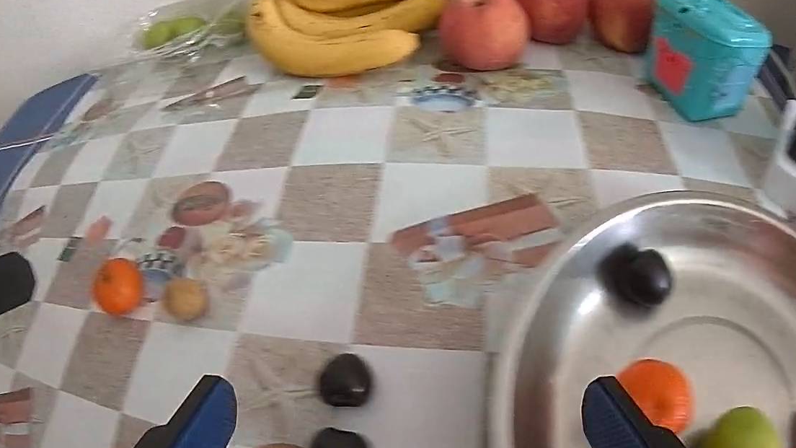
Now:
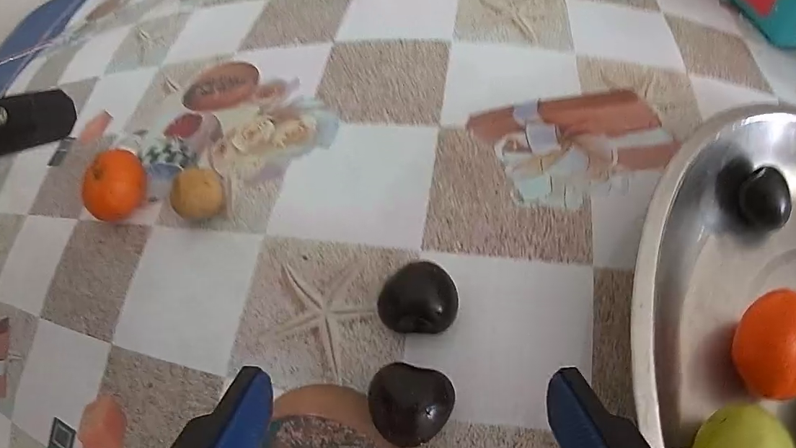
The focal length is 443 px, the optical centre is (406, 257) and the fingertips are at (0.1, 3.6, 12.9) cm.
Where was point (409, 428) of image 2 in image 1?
out of view
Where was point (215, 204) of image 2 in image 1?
[199, 308]
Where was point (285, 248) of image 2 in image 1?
[251, 343]
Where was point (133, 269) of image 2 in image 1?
[135, 354]
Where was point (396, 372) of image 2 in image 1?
[327, 434]
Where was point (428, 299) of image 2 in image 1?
[349, 381]
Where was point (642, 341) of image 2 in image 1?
[502, 411]
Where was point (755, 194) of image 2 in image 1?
[635, 276]
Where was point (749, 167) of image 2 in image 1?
[630, 254]
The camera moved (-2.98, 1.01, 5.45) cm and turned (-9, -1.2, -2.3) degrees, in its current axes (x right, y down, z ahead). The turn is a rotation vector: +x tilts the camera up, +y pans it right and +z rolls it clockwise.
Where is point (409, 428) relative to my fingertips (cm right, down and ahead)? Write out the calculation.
Same point in image 1: out of view, so can't triangulate
Depth ≈ 12.7 cm
Right of the camera ≈ 0.1 cm
Down from the camera ≈ 5.1 cm
Offset = (right, down, depth) − fingertips = (0.1, 5.1, 12.7) − (0.1, 3.6, 12.9) = (0.0, 1.5, -0.2) cm
Would the fingertips close on that exact spot? maybe
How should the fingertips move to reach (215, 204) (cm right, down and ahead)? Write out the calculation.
Same point in image 1: (199, 308)
Lens distortion: too large to triangulate
Depth ≈ 18.0 cm
Right of the camera ≈ -8.3 cm
Down from the camera ≈ -2.3 cm
Offset = (right, down, depth) − fingertips = (-8.3, -2.3, 18.0) − (0.1, 3.6, 12.9) = (-8.4, -5.9, 5.1) cm
Would the fingertips close on that exact spot? no
